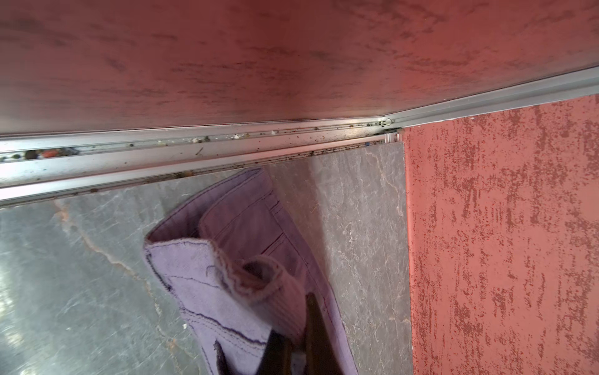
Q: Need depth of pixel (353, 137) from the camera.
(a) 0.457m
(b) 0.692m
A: (a) 0.457m
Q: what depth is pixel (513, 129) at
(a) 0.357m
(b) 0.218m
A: (a) 0.357m
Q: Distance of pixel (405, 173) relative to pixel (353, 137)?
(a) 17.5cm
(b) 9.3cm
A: (a) 17.5cm
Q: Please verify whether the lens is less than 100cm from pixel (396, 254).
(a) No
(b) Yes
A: (b) Yes
